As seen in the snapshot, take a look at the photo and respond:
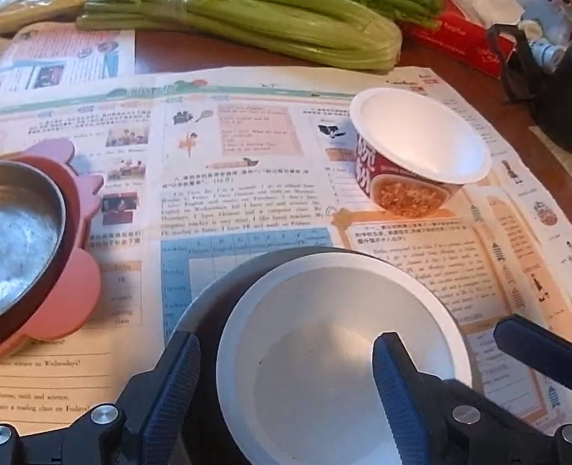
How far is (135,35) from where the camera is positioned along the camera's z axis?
38.7 cm

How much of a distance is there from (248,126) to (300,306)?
7.86 inches

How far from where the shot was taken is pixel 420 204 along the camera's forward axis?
0.251 metres

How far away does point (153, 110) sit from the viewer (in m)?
0.300

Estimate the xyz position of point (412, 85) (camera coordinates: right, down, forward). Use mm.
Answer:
(144, -169, 400)

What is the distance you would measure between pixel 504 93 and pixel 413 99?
11.18 inches

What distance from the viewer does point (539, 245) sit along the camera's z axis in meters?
0.279

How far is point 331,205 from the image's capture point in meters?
0.262

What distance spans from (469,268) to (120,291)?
0.228 metres

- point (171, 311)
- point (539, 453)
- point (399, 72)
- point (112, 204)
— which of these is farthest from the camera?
point (399, 72)

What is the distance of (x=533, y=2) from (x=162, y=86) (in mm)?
899

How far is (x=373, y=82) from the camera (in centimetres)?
38.7

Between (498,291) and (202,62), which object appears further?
(202,62)

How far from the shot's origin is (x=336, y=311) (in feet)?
0.473

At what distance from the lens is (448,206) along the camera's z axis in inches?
11.11

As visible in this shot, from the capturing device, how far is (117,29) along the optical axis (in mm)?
394

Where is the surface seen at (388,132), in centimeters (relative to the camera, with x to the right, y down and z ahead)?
(8.2, -8.0, 29.2)

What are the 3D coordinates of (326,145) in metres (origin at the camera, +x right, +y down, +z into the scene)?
(0.032, -0.071, 0.303)

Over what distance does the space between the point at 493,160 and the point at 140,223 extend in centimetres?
32.6

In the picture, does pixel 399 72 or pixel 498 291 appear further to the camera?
pixel 399 72

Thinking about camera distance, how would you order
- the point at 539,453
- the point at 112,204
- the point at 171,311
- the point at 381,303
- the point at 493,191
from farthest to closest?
the point at 493,191
the point at 112,204
the point at 171,311
the point at 381,303
the point at 539,453

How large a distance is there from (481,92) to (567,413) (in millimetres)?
401
